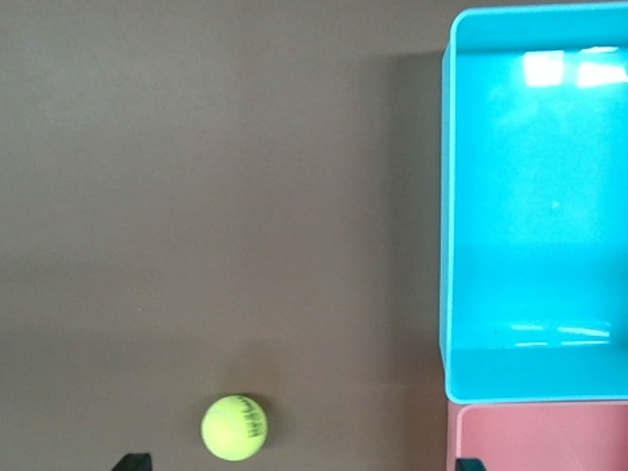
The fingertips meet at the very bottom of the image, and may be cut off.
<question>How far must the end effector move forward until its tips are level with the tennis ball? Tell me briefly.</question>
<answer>Approximately 34.6 centimeters.</answer>
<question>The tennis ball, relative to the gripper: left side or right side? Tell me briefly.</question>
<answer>The answer is left.</answer>
